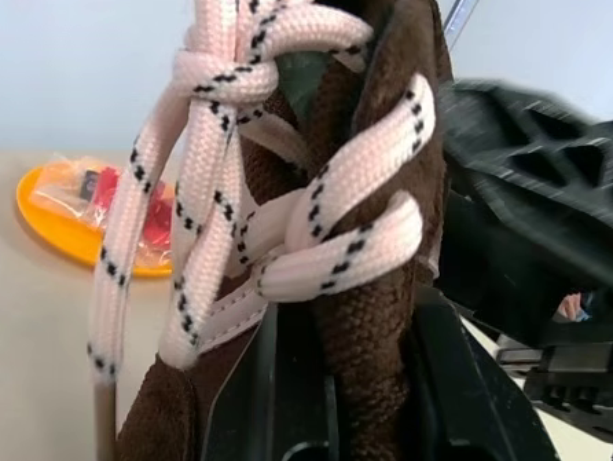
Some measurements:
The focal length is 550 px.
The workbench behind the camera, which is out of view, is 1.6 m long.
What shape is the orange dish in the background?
Rounded, like an oval
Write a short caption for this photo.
A close-up of a pale lace with black flecks tied on a brown item, held near black gripper parts.
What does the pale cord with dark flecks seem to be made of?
Woven fabric
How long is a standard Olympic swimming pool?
A standard Olympic swimming pool is 50 metres long.
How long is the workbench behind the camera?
The workbench behind the camera is 1.6 m long.
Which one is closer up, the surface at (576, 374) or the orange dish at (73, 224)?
The surface at (576, 374), it seems.
